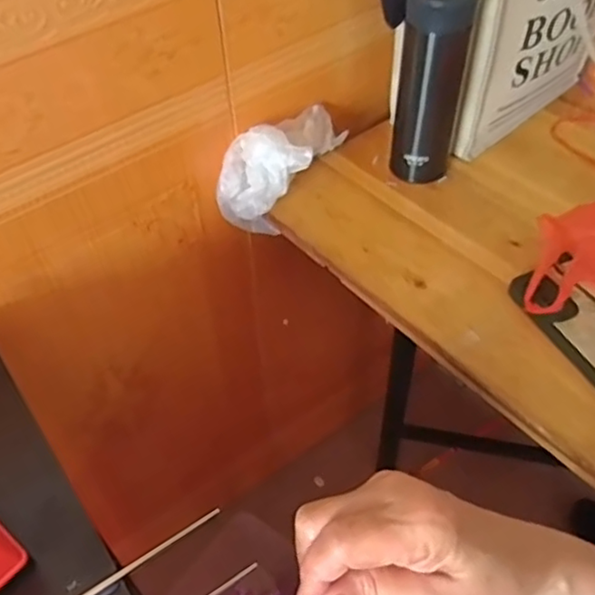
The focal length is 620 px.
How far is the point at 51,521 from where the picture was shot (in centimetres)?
43.4

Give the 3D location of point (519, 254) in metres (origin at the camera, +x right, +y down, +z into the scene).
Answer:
(0.214, -0.040, 0.624)

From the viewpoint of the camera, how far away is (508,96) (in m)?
0.71

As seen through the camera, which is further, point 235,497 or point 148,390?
point 235,497

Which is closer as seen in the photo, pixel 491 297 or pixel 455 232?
pixel 491 297

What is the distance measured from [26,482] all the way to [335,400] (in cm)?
80.8

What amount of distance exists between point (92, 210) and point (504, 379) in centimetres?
42.1

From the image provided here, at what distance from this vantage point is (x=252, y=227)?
74.7 cm

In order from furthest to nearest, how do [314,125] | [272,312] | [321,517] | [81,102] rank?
[272,312] → [314,125] → [81,102] → [321,517]

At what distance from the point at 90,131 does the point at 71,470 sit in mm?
464

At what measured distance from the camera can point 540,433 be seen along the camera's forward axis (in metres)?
0.50

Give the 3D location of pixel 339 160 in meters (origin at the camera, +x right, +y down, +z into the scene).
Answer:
(0.048, -0.159, 0.750)

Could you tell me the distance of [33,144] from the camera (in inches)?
21.57

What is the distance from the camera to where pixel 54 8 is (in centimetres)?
49.9

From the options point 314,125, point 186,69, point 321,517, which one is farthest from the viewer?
point 314,125

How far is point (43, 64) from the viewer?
0.52 meters

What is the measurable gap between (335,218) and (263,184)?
0.08 meters

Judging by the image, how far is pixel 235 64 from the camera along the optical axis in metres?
0.64

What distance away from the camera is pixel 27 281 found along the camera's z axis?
24.21 inches

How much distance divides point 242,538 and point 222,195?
0.65 m

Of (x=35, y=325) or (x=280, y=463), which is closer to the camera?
(x=35, y=325)

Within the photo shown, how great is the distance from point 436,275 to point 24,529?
1.393ft

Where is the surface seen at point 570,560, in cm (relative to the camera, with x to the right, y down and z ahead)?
(13.6, 13.2, 30.9)
